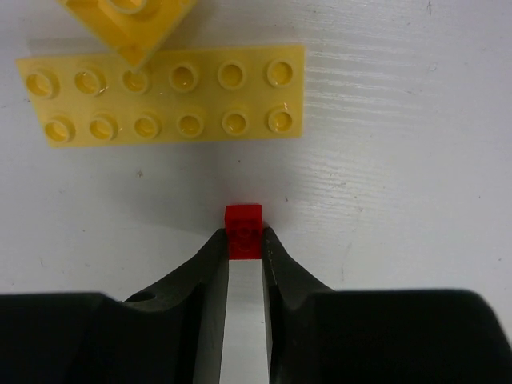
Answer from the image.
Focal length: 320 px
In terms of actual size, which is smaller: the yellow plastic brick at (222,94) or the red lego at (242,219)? The red lego
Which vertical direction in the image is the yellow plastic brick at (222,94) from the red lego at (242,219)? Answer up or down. Up
